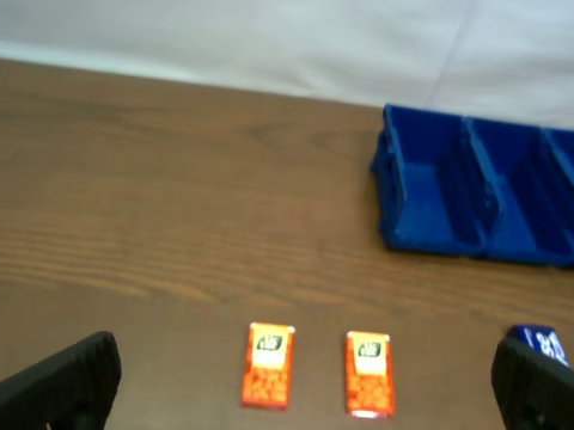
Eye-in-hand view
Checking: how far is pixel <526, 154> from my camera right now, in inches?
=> 18.5 in.
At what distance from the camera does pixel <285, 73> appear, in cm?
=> 56.2 cm.
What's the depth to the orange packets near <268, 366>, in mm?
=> 309 mm.
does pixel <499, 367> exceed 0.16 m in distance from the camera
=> Nope.
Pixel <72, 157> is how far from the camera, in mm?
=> 456 mm.
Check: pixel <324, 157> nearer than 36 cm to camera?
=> Nope.
